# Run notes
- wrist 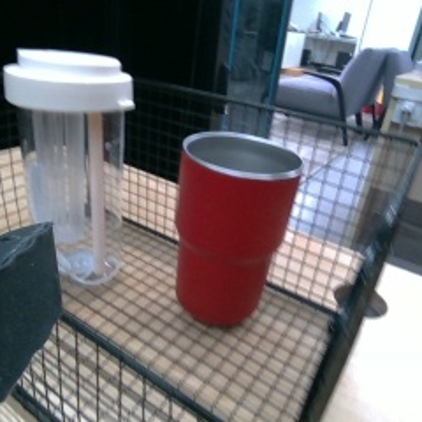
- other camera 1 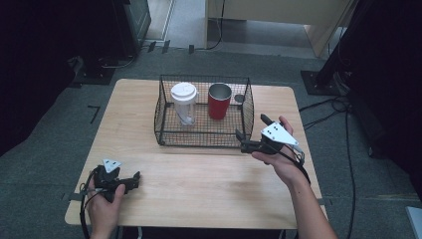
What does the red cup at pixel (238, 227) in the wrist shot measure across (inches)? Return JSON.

{"estimate_in": 3.0}

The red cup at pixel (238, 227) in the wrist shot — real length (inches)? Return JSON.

{"estimate_in": 5.8}

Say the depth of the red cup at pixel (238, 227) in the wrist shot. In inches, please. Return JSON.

{"estimate_in": 9.6}

